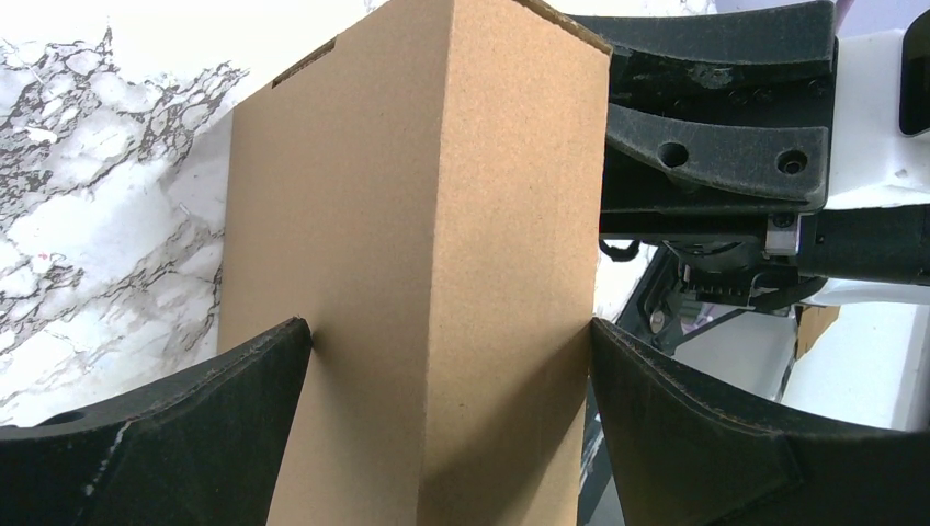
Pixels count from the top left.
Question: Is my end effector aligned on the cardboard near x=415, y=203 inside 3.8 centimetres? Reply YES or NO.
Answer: NO

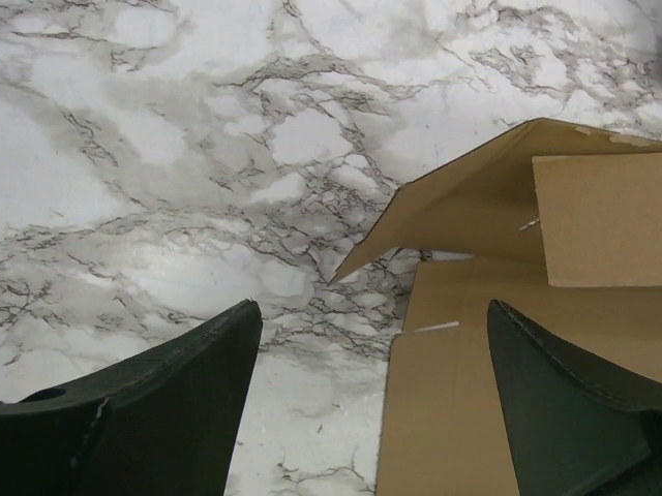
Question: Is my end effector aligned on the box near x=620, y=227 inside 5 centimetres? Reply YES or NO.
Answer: NO

